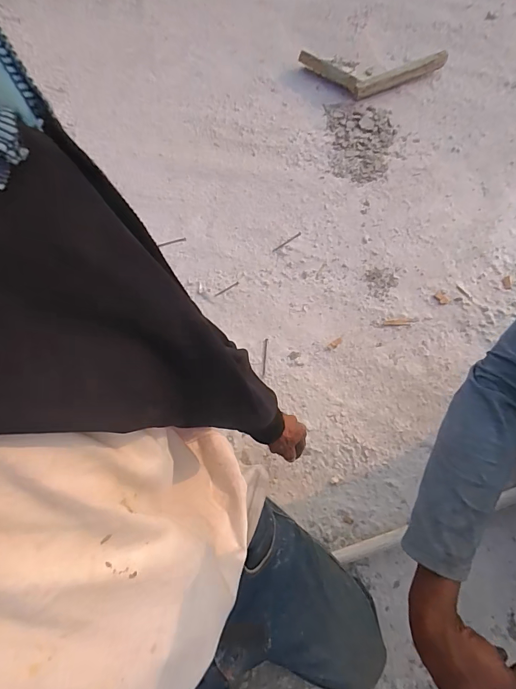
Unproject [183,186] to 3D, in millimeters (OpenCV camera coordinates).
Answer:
(-258, -554, 1300)

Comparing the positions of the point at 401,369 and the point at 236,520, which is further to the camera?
the point at 401,369

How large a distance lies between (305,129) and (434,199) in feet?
1.871

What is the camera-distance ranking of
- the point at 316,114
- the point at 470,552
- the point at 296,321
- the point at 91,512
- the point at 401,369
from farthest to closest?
the point at 316,114 > the point at 296,321 > the point at 401,369 > the point at 470,552 > the point at 91,512

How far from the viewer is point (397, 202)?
113.5 centimetres

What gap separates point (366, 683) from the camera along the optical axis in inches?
21.06

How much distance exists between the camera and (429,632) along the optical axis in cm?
35.0

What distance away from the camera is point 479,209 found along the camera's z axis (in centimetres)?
110.1

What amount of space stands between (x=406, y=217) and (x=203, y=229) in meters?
0.637

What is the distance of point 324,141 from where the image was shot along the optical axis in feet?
4.342

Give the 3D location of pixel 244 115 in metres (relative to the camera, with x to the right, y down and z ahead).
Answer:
(-0.052, -0.946, 1.533)

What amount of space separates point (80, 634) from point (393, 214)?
1.195m

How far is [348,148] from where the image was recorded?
4.228 feet

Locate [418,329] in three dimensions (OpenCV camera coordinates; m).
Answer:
(0.422, -0.039, 0.937)

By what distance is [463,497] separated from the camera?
15.11 inches

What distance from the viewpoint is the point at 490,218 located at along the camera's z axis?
42.58 inches

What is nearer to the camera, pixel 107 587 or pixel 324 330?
pixel 107 587

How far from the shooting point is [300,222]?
114.3cm

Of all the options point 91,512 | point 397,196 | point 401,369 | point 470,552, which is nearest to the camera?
point 91,512

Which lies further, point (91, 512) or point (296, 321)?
point (296, 321)

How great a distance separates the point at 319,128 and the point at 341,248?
0.605m

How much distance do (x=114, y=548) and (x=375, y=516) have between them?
703 mm

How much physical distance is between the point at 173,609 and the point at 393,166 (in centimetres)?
136.6
